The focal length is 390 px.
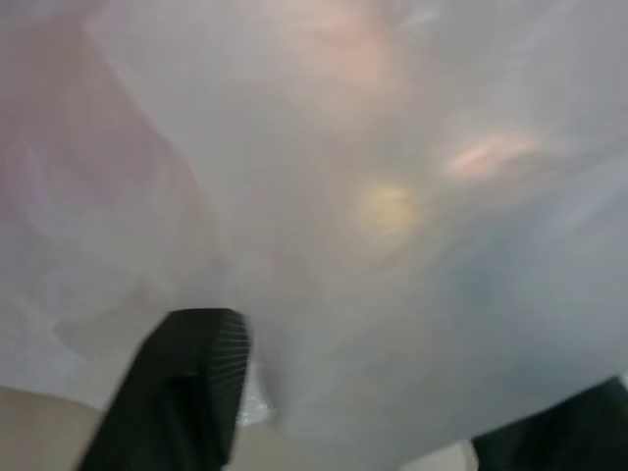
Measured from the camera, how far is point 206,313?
0.257 feet

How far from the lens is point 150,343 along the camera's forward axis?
69 mm

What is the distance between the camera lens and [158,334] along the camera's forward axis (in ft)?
0.24

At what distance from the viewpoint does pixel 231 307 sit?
0.10 m

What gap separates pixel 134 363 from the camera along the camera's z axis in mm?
65

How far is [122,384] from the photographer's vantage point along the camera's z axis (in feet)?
0.20

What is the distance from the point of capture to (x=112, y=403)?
61 millimetres
